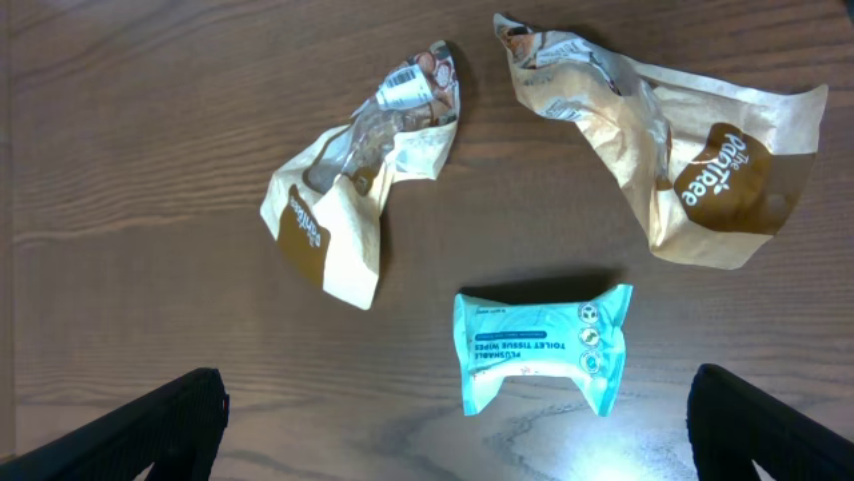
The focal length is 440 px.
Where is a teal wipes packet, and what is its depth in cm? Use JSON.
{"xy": [550, 340], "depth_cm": 28.0}
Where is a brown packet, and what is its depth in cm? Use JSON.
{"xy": [398, 146], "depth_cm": 29.8}
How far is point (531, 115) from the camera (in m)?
0.34
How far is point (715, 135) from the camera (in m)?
0.27
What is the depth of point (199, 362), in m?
0.43
